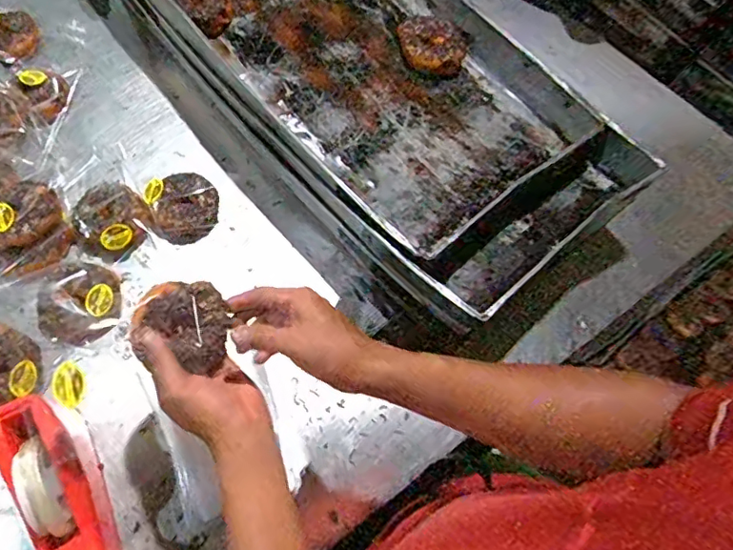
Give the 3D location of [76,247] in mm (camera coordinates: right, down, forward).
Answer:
(-385, -36, 670)

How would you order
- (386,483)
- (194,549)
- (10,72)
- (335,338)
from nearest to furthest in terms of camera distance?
1. (335,338)
2. (194,549)
3. (386,483)
4. (10,72)

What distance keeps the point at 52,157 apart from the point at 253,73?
1.026 feet

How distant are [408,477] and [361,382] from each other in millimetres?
259

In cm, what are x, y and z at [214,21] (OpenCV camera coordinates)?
(-23.1, -38.6, 77.7)

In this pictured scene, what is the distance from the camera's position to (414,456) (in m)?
0.685

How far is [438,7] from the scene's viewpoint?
89.7 centimetres

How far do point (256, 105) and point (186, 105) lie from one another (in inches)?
9.01

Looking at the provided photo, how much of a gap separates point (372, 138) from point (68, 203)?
43.5 cm

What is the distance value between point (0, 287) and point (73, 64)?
404 mm

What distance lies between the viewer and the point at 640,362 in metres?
0.840

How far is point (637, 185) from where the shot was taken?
31.47 inches

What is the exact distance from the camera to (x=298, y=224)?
0.793 m

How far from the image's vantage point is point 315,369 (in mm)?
466

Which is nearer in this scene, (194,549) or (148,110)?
(194,549)

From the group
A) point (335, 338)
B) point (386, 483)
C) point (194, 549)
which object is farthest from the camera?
point (386, 483)

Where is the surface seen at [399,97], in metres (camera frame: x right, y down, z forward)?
(0.044, -0.265, 0.815)

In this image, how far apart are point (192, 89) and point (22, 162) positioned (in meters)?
0.283

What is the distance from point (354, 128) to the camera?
0.771 meters

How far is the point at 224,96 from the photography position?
75.3 cm

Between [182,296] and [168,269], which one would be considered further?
[168,269]

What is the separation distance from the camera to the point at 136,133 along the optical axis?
77.0cm
